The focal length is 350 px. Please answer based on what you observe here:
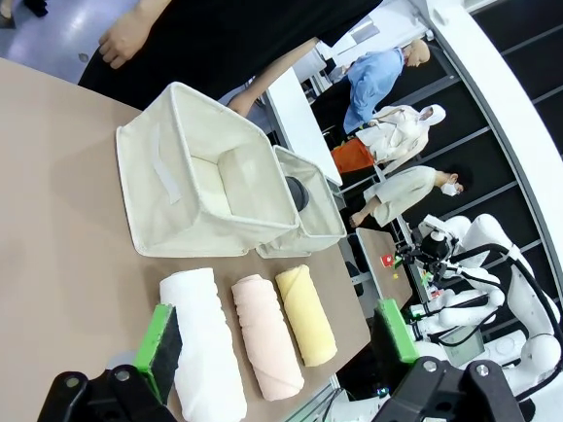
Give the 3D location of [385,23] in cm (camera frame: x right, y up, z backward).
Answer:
(117.3, 208.8, -345.1)

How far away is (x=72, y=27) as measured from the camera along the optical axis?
1.604 m

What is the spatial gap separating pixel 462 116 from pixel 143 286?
4.017 meters

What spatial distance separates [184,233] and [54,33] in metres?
1.811

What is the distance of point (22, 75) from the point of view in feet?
1.228

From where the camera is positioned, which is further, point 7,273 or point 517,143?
point 517,143

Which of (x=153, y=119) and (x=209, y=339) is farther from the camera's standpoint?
(x=153, y=119)

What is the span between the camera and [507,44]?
316.5 centimetres

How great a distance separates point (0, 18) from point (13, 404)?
6.036ft

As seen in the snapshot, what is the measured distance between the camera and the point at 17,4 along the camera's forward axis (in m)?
1.249

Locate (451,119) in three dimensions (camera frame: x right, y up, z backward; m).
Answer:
(1.944, 1.046, -3.620)

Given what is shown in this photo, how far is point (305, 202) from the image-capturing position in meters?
0.915

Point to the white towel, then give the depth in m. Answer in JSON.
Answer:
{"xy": [203, 350], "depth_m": 0.401}

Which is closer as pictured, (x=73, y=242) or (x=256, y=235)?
(x=73, y=242)

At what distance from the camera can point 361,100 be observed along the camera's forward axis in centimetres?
216.4

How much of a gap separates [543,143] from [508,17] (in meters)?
1.589

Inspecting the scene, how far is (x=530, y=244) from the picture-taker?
314.8cm

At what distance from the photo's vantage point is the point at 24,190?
33.4 cm
